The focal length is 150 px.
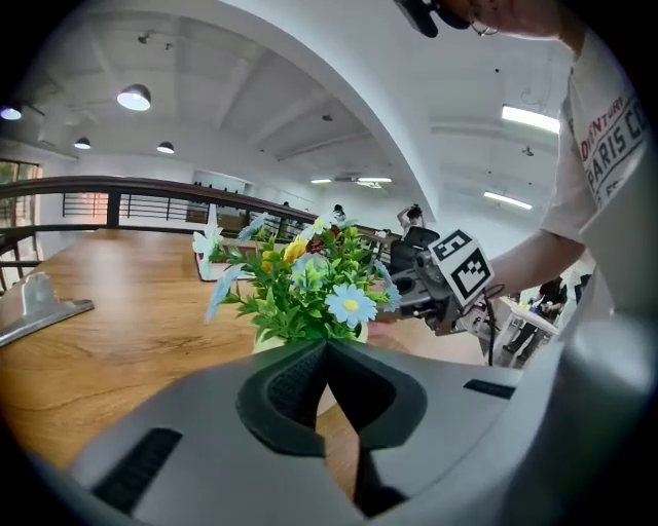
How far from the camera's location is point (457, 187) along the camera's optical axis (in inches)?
144.03

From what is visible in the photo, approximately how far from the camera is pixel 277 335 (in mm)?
125

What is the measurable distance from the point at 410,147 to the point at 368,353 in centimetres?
276.0

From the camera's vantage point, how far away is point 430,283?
0.194m

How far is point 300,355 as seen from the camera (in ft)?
0.255

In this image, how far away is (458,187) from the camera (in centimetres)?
362.3

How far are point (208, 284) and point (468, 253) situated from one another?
451 millimetres

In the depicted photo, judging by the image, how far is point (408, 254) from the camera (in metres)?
1.296

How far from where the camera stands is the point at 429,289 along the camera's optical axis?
189 mm

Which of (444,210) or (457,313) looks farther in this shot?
(444,210)

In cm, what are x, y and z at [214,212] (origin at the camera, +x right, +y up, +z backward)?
(-404.3, 186.7, -477.8)

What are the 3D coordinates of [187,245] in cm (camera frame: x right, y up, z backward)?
(-49.9, 6.7, -45.0)

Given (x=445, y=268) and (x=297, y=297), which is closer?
(x=297, y=297)

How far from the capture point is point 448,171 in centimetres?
317.6

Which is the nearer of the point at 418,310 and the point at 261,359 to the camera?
the point at 261,359

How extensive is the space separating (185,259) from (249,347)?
35.7cm

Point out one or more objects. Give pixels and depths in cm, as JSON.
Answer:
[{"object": "pot", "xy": [271, 342], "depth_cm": 12.3}]
